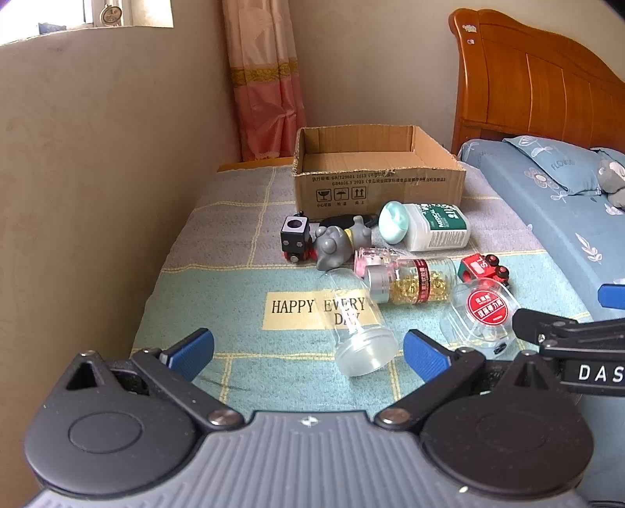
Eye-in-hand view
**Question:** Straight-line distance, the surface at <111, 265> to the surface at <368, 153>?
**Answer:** I'd say 52.7 cm.

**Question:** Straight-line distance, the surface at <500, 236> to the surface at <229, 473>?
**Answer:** I'd say 45.6 cm.

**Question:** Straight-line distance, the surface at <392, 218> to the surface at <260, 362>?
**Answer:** I'd say 23.1 cm.

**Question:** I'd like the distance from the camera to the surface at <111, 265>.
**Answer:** Somewhere near 34.2 cm.

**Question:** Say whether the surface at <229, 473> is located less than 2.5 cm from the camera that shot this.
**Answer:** No

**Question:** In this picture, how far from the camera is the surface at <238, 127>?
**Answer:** Looks like 97.6 cm.

